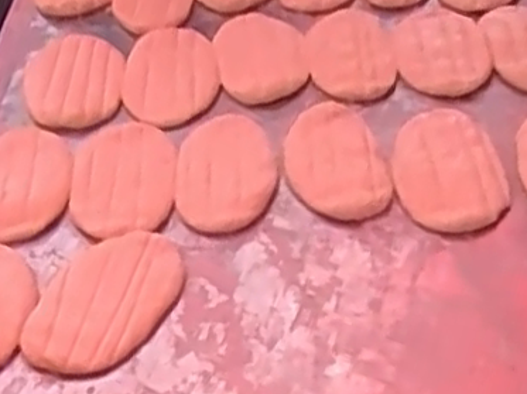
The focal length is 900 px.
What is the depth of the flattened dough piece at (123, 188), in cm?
70.1
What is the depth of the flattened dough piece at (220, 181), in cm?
70.7
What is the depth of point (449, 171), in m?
0.695
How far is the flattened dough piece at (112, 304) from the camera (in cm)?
61.4
